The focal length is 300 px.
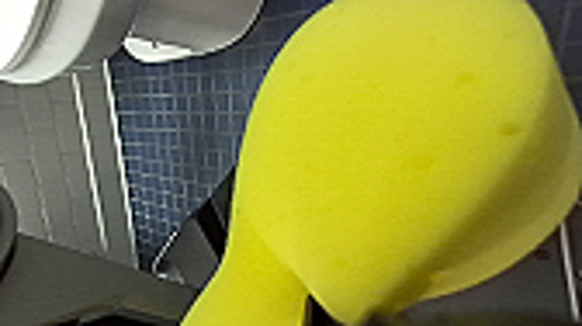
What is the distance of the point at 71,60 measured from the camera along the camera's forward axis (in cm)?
44.3

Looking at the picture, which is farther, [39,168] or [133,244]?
[133,244]

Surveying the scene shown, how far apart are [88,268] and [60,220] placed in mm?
919

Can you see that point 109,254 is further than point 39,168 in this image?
Yes

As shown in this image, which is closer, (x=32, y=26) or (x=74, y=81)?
(x=32, y=26)

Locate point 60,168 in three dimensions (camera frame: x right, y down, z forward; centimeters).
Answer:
(-71.5, 0.8, 96.8)

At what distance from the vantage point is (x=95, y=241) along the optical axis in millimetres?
1084

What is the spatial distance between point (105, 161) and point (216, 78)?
1.923 feet

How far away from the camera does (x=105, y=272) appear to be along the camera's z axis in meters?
0.262

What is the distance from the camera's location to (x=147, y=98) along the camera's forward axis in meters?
0.978

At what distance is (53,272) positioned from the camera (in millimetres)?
238

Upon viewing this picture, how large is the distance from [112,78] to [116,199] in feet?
1.452

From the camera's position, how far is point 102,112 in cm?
105.9

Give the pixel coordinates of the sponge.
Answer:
(407,147)

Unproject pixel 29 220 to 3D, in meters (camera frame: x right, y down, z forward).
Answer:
(-0.760, 0.164, 0.901)

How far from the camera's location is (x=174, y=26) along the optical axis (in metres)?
0.614

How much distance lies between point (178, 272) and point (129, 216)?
721mm

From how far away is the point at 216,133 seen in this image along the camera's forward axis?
2.775 ft
